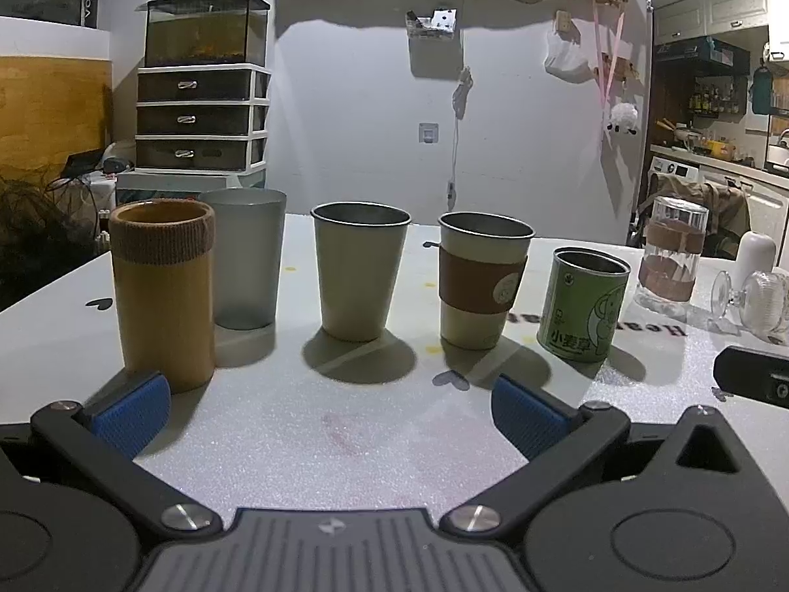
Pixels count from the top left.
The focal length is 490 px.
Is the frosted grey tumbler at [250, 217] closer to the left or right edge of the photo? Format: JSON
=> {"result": "left"}
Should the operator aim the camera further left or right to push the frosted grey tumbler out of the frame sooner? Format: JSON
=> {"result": "right"}
